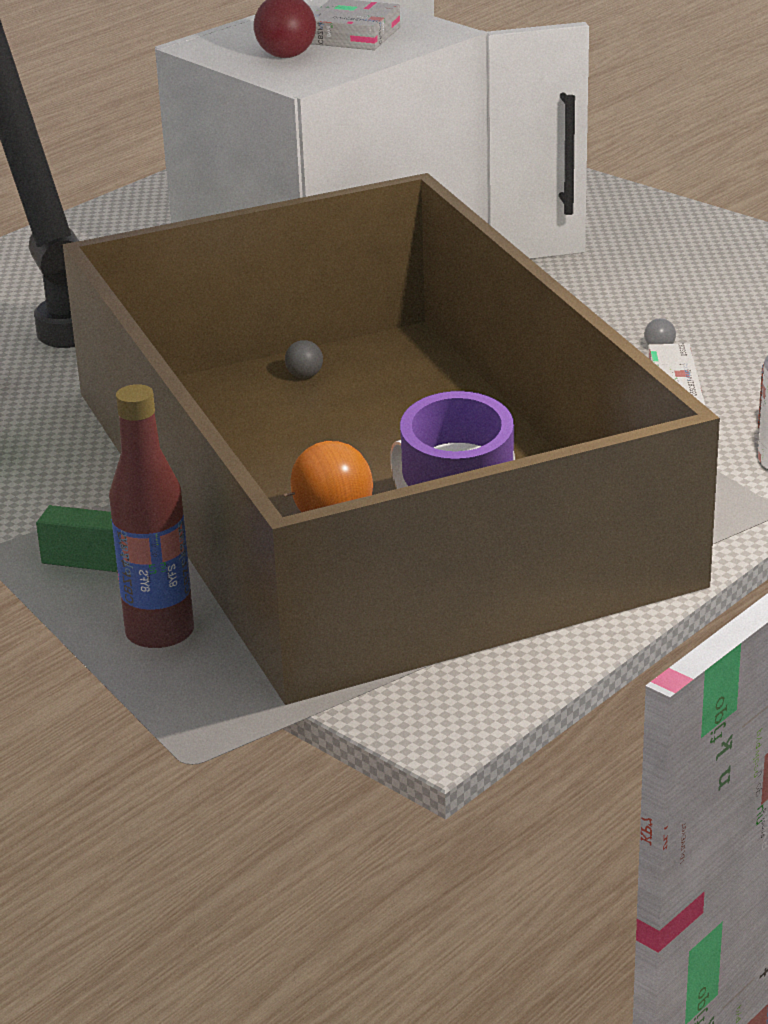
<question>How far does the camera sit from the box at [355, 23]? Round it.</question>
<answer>2.3 m</answer>
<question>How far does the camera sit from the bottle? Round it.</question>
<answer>1.8 m</answer>
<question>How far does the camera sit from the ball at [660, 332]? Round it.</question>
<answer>2.2 m</answer>
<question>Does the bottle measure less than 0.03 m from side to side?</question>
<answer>No</answer>
